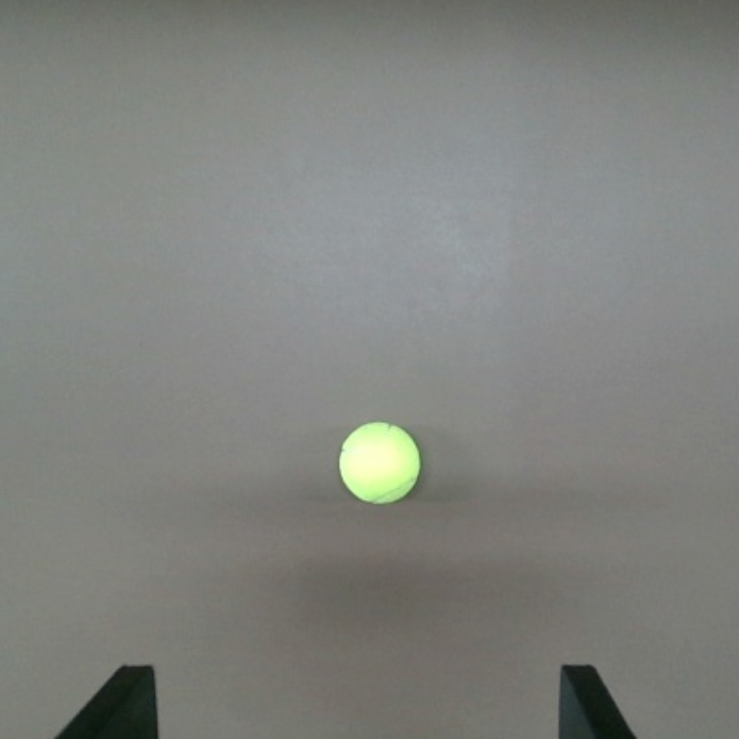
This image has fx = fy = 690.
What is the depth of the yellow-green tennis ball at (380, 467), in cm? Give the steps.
Physical size ≈ 6.4 cm
Endpoints: (380, 423), (380, 502)
Size in the image = 502 − 423 = 79 px
Depth = focal length × physical size / size in the image = 690 × 6.4 / 79 = 55.9 cm
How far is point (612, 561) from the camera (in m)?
0.59
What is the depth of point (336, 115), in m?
0.55
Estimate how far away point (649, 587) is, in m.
0.59
